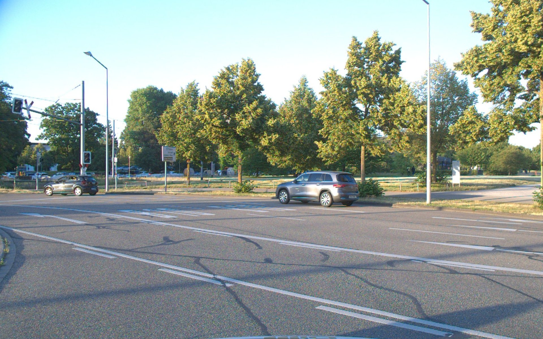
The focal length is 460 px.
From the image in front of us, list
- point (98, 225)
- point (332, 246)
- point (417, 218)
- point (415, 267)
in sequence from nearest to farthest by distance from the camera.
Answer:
1. point (415, 267)
2. point (332, 246)
3. point (98, 225)
4. point (417, 218)

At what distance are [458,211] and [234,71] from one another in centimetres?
2022

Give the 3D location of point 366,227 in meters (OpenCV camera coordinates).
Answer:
(2.60, 1.66, 13.07)

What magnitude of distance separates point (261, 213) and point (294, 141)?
16739 millimetres

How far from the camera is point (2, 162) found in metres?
57.6

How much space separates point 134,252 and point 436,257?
5.65 meters

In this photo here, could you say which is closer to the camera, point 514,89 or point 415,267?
point 415,267

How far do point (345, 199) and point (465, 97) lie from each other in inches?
614

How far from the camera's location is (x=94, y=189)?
31.5 meters

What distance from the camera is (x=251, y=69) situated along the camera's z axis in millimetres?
33258

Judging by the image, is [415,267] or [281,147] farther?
[281,147]

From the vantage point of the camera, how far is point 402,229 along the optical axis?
12.7 metres

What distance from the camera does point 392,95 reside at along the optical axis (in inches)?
1023

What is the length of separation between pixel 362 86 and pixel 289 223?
13.0 m

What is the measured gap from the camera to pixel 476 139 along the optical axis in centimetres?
2140

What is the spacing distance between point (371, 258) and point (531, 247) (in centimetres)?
407

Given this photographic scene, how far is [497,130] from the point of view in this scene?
20.5m

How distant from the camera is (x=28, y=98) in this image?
31681mm

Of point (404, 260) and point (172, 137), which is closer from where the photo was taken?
point (404, 260)

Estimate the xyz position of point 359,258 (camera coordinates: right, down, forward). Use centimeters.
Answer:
(153, 159, 832)

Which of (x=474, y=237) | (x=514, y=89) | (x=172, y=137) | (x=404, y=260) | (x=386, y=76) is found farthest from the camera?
(x=172, y=137)

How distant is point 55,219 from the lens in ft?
48.8

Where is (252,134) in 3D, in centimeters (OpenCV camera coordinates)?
(-174, -231, 3466)
